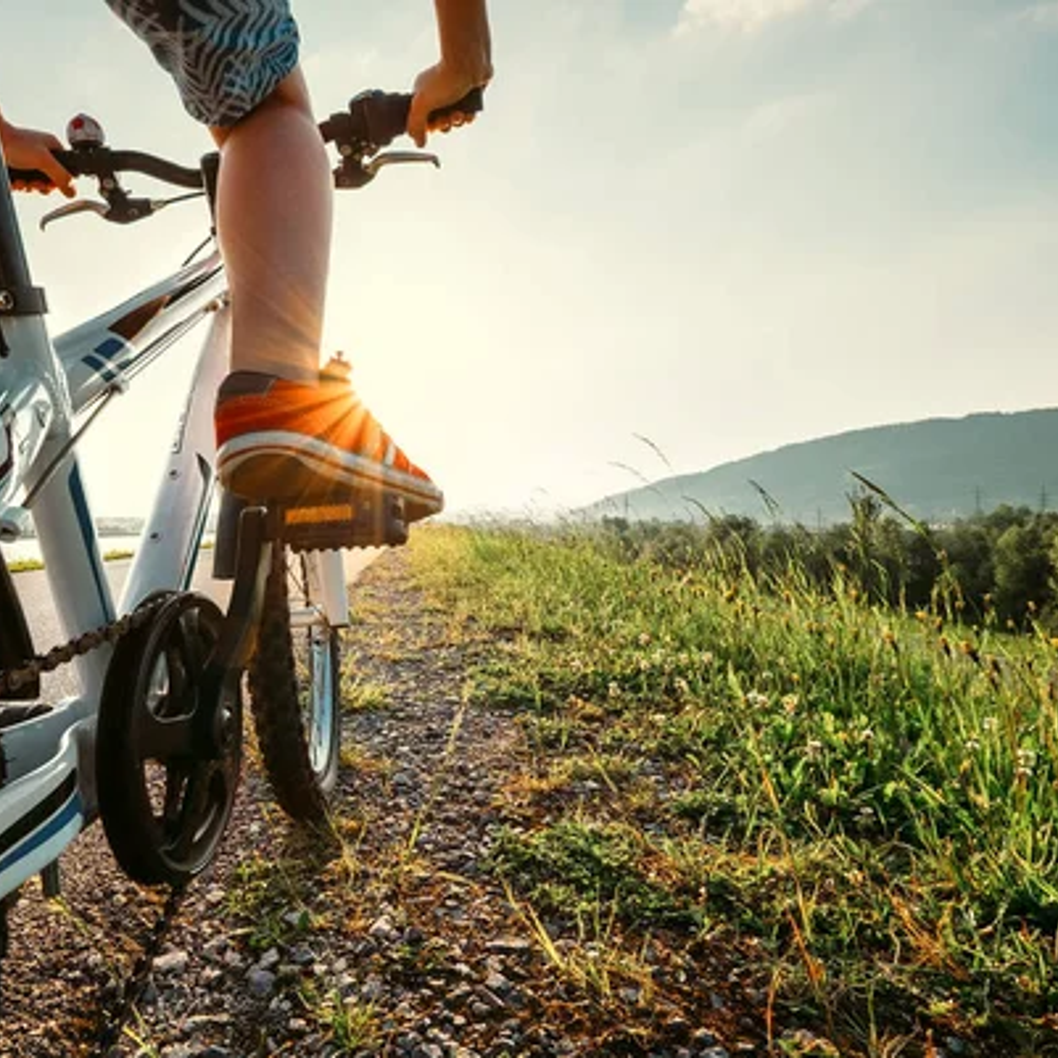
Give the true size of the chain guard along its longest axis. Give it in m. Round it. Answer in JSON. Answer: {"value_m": 0.18}
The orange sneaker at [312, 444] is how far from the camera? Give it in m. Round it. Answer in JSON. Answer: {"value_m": 0.68}
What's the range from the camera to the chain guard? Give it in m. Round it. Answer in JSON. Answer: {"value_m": 0.60}
